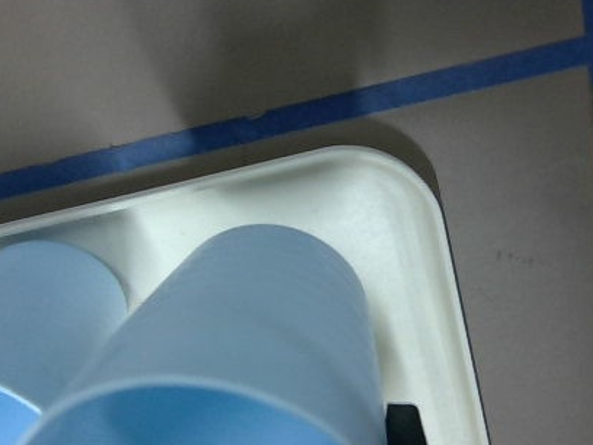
In this image, the depth of the spot at x=147, y=114 is roughly 24 cm.
The camera is separated from the spot at x=90, y=230 by 26 cm.
The Euclidean distance from the spot at x=355, y=98 to the spot at x=90, y=230 measures 11 cm.
As for the spot at x=359, y=272 and the spot at x=71, y=0, the farther away is the spot at x=359, y=272.
The depth at the spot at x=355, y=98 is 23 cm.
The estimated depth of the spot at x=438, y=269 from the camera is 25 cm.
Measured from the camera, the spot at x=240, y=291 is 16 cm away.
